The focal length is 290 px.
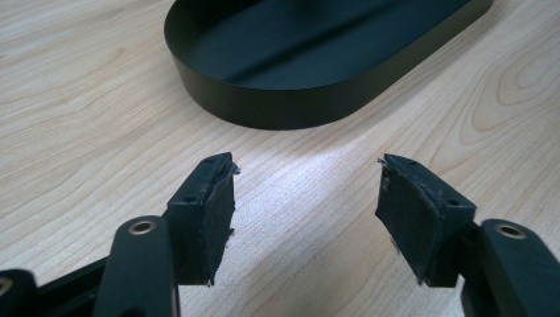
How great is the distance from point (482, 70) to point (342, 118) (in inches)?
4.17

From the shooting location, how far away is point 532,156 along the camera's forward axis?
15.0 centimetres

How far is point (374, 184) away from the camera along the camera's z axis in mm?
145

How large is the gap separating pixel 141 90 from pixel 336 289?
0.171 m

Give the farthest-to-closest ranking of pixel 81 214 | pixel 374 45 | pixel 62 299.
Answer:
pixel 374 45 > pixel 81 214 > pixel 62 299

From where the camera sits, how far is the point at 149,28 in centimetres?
23.7

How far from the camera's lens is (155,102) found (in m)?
0.186

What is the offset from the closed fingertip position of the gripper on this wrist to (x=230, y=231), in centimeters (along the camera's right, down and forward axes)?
(-3.3, 2.7, 2.0)

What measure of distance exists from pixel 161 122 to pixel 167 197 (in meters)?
0.054

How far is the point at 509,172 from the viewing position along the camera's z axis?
14.5 cm

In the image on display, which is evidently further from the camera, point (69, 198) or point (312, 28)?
point (312, 28)

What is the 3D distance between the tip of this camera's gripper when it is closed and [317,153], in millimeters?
46

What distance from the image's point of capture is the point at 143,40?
227 millimetres

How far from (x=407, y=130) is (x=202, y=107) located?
124mm

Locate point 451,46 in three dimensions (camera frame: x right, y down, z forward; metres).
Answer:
(0.124, -0.081, 0.206)

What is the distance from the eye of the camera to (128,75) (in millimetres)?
202

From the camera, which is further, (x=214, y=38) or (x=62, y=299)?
(x=214, y=38)

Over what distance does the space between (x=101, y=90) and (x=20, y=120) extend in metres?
0.050

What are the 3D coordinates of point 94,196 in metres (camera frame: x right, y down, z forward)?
(-0.096, 0.019, 0.147)

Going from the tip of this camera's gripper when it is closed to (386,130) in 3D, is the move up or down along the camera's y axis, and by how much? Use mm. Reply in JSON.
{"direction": "up", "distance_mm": 24}

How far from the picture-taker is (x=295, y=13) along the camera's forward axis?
0.234 metres

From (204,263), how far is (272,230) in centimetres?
6.0

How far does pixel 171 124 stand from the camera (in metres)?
0.174

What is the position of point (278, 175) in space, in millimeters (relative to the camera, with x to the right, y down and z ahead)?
(-1, 8, 151)

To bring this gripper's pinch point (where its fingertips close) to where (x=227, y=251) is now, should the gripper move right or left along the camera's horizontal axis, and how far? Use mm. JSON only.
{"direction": "left", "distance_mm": 33}

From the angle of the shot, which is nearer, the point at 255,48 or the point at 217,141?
the point at 217,141

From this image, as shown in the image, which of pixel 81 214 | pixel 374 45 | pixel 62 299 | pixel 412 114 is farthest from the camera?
pixel 374 45
